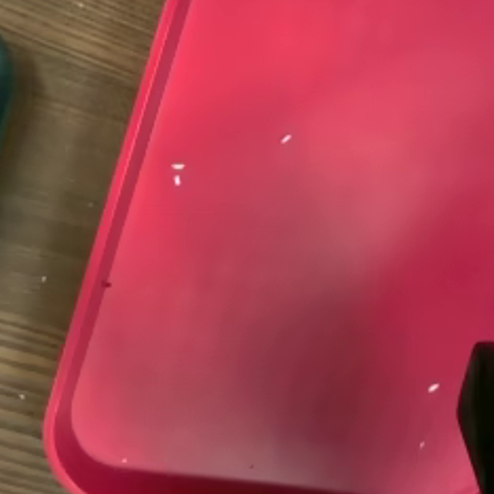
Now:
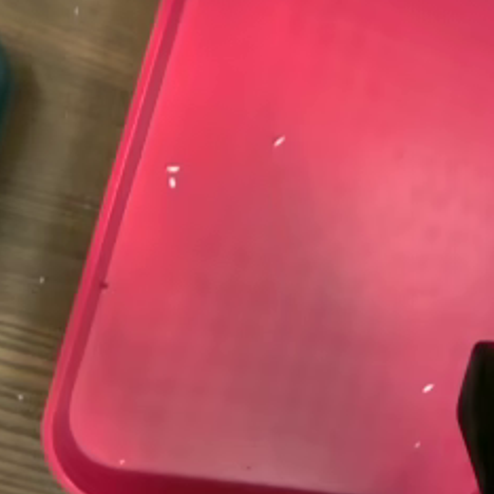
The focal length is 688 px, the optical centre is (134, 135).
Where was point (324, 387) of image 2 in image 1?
[328, 387]
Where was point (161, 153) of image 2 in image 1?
[166, 150]
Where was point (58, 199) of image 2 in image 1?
[60, 197]
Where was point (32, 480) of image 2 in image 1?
[34, 479]
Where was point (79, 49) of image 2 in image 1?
[82, 44]
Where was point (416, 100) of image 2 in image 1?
[426, 97]
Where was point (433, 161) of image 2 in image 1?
[442, 159]
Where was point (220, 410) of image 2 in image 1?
[223, 410]
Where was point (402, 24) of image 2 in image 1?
[412, 19]
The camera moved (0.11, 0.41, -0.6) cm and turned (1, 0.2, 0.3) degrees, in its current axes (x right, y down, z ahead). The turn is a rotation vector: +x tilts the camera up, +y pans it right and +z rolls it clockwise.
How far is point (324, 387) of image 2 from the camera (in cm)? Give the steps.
In image 1: (328, 387)
Lens distortion: small
Corrected for the turn = (328, 387) rotated by (-1, -0.2, -0.3) degrees = (328, 399)
Disparity in y = 399 - 387 = 12 px
Pixels from centre = 399 - 135 = 264 px
Depth = (focal length * move down - pixels from centre * move ahead) / disparity = (688 * 0.41 - 264 * (-0.6)) / 12 = (282.08 - (-158.4)) / 12 = 440.48 / 12 = 36.7 cm
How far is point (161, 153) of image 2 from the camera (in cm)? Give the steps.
In image 1: (166, 150)
Lens distortion: small
Corrected for the turn = (166, 150) rotated by (-1, -0.2, -0.3) degrees = (164, 162)
Disparity in y = 162 - 153 = 9 px, too small to triangulate
Estimated depth ≈ 32.2 cm
